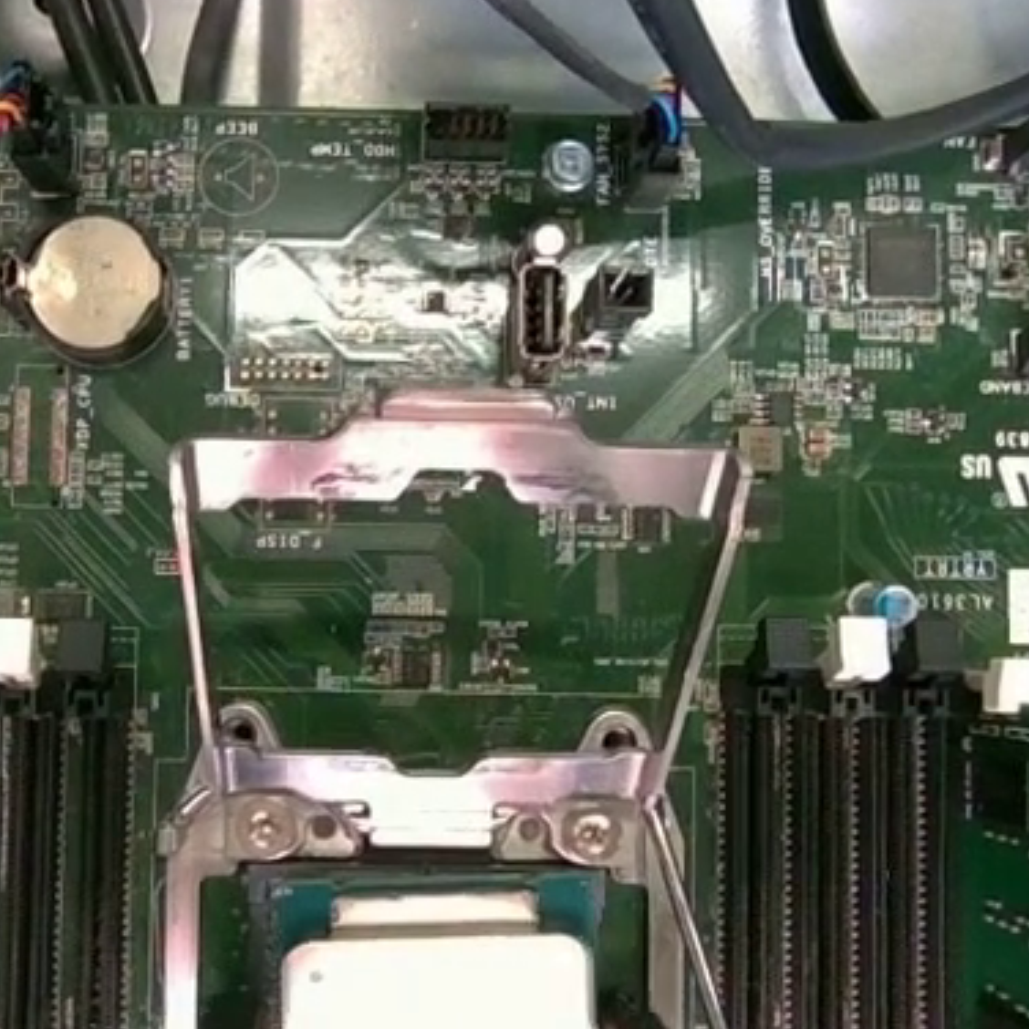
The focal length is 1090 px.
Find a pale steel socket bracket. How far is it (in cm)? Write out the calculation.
Pixel: (255, 805)
Edges: (203, 740), (673, 750)
Apparent span = √((673 − 203)² + (750 − 740)²) = 470 px
Physical span ≈ 6.9 cm
Depth = focal length × physical span ÷ apparent span = 1090 × 6.9 ÷ 470 = 16.0 cm
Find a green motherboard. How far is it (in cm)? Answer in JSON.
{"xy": [833, 327], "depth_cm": 16.5}
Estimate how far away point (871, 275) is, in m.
0.166
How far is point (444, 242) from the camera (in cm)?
16.6
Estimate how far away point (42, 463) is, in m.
0.163
